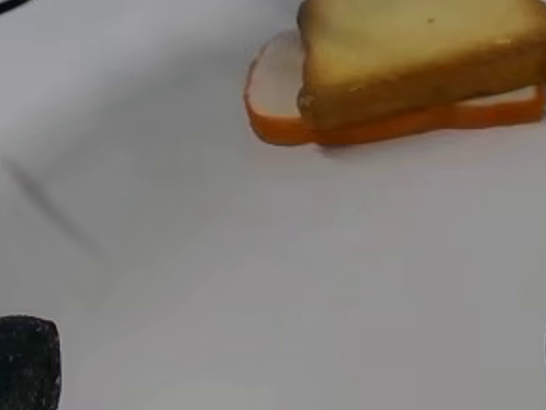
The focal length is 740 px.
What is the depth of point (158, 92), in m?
0.407
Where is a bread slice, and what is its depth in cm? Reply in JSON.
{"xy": [434, 21], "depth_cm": 32.7}
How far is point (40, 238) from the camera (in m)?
0.344
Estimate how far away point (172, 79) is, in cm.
41.2
